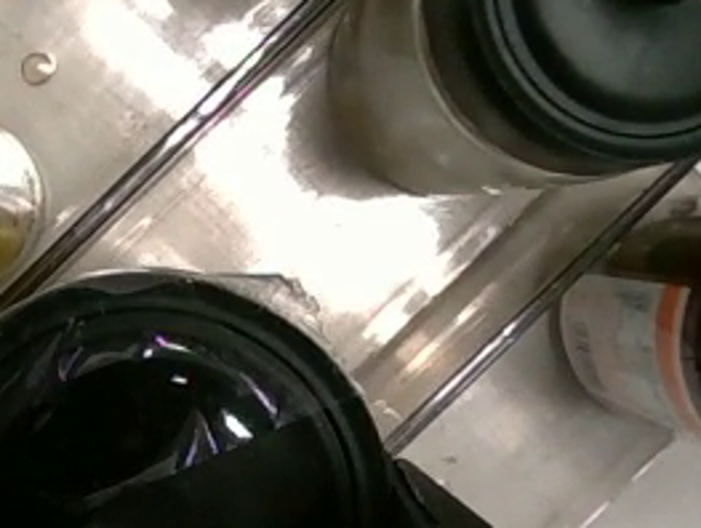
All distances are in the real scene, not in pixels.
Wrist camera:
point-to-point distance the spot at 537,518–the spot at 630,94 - 6.1 inches.
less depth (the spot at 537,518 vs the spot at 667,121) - The spot at 667,121.
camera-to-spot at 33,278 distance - 8.3 inches.
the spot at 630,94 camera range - 7.1 inches.
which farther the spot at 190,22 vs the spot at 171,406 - The spot at 190,22.
